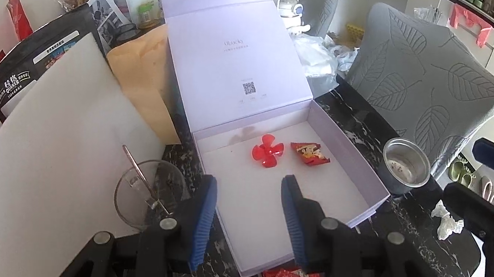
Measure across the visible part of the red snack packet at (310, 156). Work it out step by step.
True size ≈ 3.8 cm
Edge pixels: (310, 142), (310, 166)
Apparent size = 166 - 142 = 24 px
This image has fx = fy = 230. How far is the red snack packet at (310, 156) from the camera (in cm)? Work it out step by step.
Distance = focal length × true size / apparent size = 230 × 3.8 / 24 = 36.4 cm
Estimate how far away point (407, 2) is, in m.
1.249
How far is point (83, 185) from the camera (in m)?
0.200
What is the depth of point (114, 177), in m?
0.256
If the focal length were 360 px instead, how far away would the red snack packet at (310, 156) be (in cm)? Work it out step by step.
Distance = focal length × true size / apparent size = 360 × 3.8 / 24 = 57.0 cm
